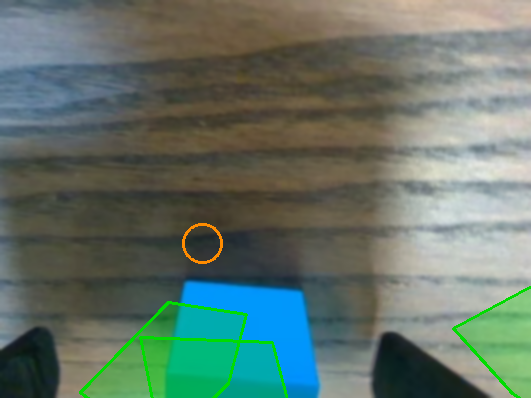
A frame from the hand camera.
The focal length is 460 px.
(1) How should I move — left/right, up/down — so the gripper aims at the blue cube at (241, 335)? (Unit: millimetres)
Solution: right by 5 mm, then up by 15 mm
